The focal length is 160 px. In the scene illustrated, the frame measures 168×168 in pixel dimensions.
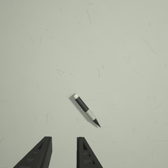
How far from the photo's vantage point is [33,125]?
0.337 m

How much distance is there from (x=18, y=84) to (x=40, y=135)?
0.388 ft

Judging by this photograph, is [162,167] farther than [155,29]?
Yes

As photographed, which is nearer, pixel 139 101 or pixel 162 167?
pixel 139 101

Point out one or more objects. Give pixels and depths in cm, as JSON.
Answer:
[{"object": "pen", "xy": [85, 109], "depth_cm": 32.1}]

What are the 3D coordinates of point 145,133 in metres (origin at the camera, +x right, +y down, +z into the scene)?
(0.126, 0.102, 0.344)

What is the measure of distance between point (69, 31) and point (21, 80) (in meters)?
0.134

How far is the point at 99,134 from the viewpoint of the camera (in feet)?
1.124

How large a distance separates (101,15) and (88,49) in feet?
0.208

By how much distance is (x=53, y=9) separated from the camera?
29.5cm

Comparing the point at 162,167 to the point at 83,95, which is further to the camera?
the point at 162,167

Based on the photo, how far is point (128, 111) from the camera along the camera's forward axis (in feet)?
1.095

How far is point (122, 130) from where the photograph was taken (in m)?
0.342

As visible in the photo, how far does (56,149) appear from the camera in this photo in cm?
34.8

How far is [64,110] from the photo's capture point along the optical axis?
33.2 centimetres

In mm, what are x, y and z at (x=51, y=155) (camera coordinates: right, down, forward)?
(-70, 155, 351)

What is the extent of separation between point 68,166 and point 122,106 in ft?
0.582

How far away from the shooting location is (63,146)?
34.7 cm
